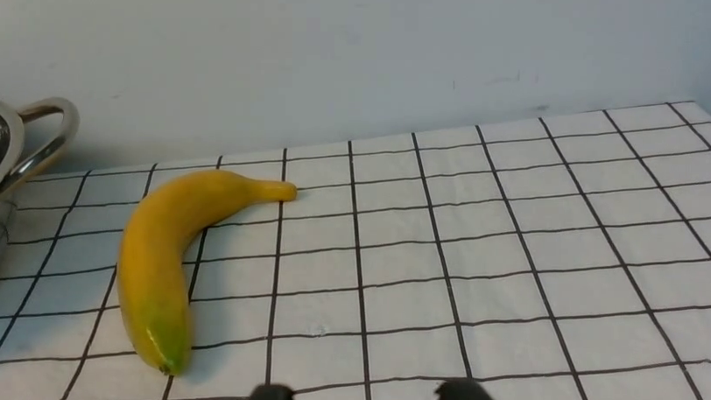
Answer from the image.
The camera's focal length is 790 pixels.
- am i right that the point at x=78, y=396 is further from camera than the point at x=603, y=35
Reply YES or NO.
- NO
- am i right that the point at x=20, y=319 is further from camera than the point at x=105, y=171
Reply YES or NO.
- NO
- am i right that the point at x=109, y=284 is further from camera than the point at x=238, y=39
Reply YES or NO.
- NO
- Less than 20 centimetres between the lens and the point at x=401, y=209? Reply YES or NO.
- NO
